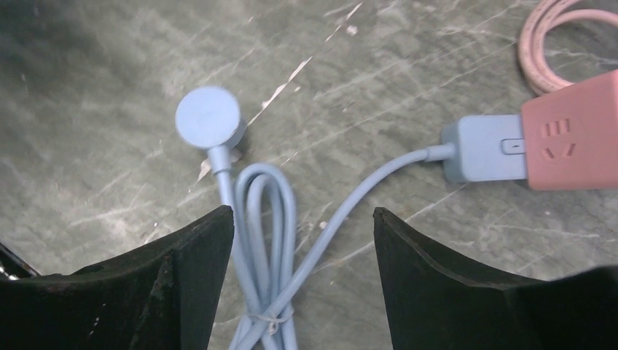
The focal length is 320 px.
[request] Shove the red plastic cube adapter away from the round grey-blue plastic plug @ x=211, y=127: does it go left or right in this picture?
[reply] Right.
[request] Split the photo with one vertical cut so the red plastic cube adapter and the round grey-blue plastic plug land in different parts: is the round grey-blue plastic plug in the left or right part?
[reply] Left.
